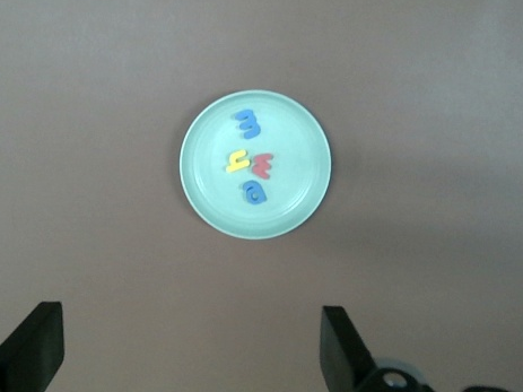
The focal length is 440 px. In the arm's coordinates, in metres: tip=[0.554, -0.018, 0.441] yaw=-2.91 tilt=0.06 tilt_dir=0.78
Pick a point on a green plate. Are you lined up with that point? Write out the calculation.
Green plate: pixel (258, 201)
Spot straight below the gripper: (230, 168)
Error right in the picture ~ 0.037 m
Error up in the picture ~ -0.047 m
Picture right, in the arm's axes = (cos(yaw), sin(yaw)) = (cos(-2.91), sin(-2.91)) = (-0.973, -0.230)
Picture up, in the arm's axes = (-sin(yaw), cos(yaw)) = (0.230, -0.973)
Move = error right * picture right + error up * picture up = 0.037 * (-0.973, -0.230) + (-0.047) * (0.230, -0.973) = (-0.047, 0.037) m
Goal = tip + move = (0.554, -0.018) + (-0.047, 0.037) = (0.507, 0.019) m
Distance to move = sqrt((-0.047)**2 + 0.037**2) = 0.060 m
Lined up (within 0.02 m)? 0.060 >= 0.02, so no
